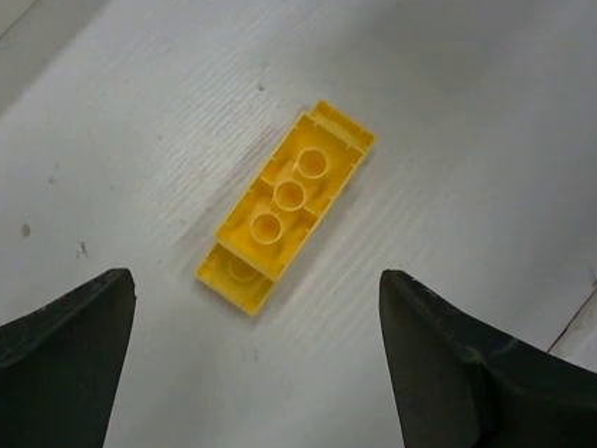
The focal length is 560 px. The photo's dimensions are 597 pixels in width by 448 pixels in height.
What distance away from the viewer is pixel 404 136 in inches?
10.17

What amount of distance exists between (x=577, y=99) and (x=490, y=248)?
0.09 meters

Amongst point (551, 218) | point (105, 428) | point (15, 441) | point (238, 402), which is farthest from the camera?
point (551, 218)

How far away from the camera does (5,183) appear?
0.801 feet

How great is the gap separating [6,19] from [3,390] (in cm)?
22.2

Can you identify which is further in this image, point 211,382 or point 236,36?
point 236,36

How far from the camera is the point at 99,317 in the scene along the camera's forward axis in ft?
0.40

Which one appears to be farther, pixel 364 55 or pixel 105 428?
pixel 364 55

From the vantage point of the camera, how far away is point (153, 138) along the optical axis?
251 mm

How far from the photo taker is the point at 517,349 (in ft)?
0.30

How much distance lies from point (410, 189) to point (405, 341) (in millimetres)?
138

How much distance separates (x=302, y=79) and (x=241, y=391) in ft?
0.47

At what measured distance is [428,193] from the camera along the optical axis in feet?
0.83

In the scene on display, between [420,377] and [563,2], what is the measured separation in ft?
0.78

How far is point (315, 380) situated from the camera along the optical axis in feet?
0.78

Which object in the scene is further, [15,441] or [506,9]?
[506,9]

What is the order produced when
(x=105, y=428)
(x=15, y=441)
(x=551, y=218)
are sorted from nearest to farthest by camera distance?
(x=15, y=441)
(x=105, y=428)
(x=551, y=218)

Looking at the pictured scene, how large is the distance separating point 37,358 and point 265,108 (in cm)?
18.4

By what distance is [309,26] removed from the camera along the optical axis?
26.4 centimetres

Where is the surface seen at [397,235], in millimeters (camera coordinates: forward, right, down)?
(251, 44, 5)

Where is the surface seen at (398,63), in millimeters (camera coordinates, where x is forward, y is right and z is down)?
(264, 47, -75)

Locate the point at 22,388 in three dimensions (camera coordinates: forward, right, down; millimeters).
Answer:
(85, -43, 25)

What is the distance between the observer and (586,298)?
0.25 metres
